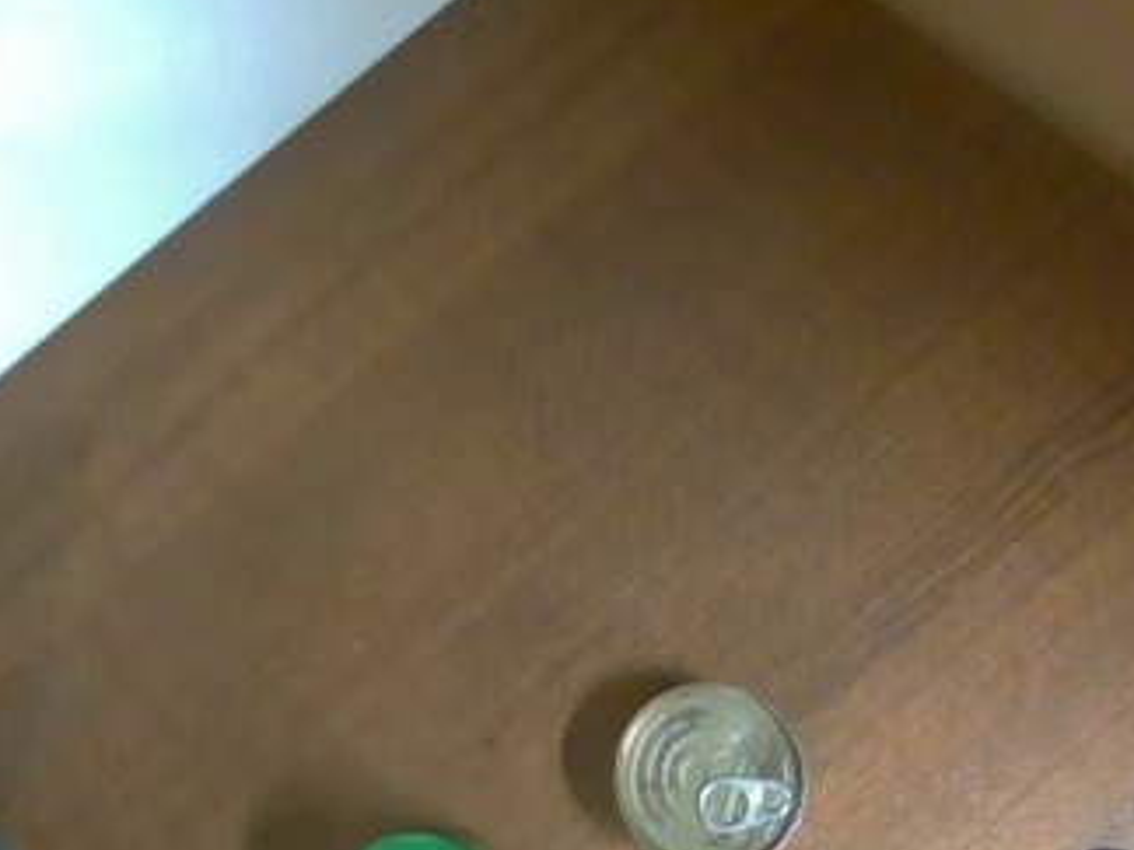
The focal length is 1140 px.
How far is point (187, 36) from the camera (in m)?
0.56
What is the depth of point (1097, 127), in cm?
52.5
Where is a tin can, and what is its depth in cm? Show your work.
Location: (708, 746)
Edge pixels: (617, 778), (803, 778)
Size in the image = 803 - 617 = 186 px
True size ≈ 7.3 cm
Depth = focal length × true size / size in the image = 1140 × 7.3 / 186 = 44.7 cm
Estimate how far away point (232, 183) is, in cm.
64.1
